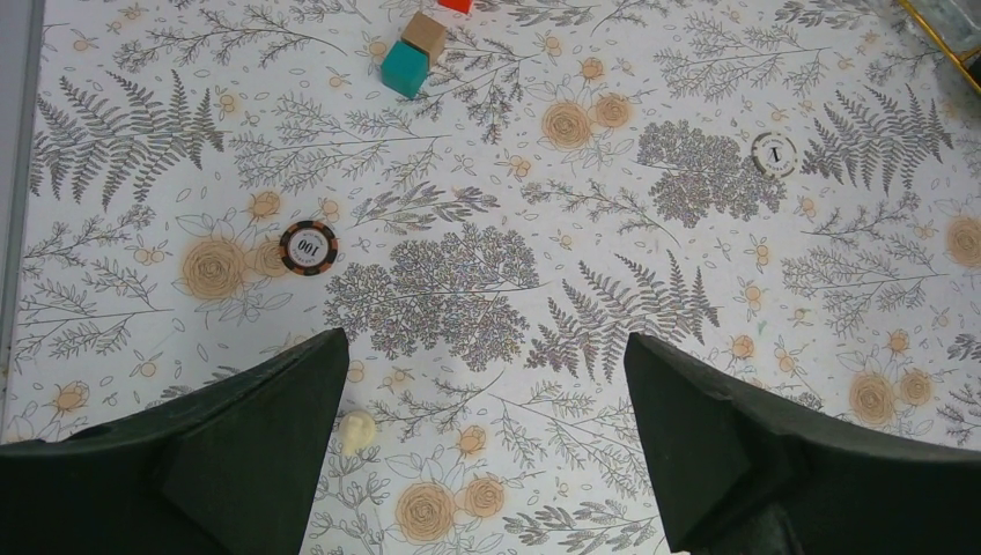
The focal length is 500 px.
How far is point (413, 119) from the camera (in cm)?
37.4
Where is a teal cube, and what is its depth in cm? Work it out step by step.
Position in the image: (406, 63)
Opposite edges: (393, 90), (416, 49)
Span in pixels = √((416 - 393)² + (90 - 49)²) = 47 px
True span ≈ 3.3 cm
Distance = focal length · true span / span in pixels = 500 · 3.3 / 47 = 35.1 cm
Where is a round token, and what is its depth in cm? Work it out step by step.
Position in the image: (774, 150)
Opposite edges: (775, 133), (775, 177)
Span in pixels = 177 - 133 = 44 px
True span ≈ 3.8 cm
Distance = focal length · true span / span in pixels = 500 · 3.8 / 44 = 43.2 cm
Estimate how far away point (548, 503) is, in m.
0.35
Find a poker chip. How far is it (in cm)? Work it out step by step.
Position in the image: (308, 243)
Opposite edges: (280, 248), (337, 248)
Span in pixels = 337 - 280 = 57 px
True span ≈ 3.9 cm
Distance = focal length · true span / span in pixels = 500 · 3.9 / 57 = 34.2 cm
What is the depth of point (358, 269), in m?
0.35
